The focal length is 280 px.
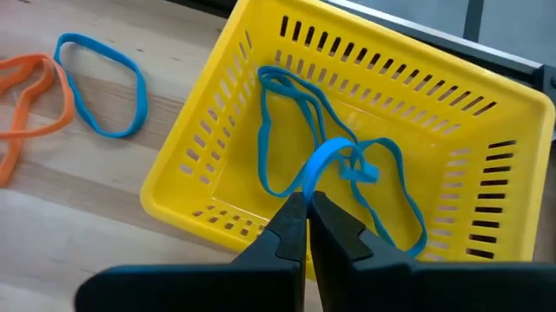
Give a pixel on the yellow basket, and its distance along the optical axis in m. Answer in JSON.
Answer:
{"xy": [217, 182], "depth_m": 0.160}

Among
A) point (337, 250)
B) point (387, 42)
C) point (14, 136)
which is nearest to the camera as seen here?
point (337, 250)

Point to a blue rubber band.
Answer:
(323, 162)

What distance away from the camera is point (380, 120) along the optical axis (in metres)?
0.174

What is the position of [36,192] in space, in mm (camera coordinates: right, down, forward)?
(-135, 20, 153)

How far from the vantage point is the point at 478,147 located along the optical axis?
157 mm

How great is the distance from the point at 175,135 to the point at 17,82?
12.9 cm

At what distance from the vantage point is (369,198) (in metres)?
0.166

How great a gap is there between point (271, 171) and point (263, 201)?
0.059 feet

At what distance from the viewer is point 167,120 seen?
16.8cm

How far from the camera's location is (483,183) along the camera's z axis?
149mm

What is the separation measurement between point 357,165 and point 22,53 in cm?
21.2

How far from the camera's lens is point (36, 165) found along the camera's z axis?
15.6 cm

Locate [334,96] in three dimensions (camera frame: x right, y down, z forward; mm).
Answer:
(31, -36, 170)

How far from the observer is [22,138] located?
0.156m

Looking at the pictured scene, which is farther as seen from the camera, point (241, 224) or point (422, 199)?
point (422, 199)

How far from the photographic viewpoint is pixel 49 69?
16.3 centimetres

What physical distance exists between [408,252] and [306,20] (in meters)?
0.136

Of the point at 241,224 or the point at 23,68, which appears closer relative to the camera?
the point at 241,224
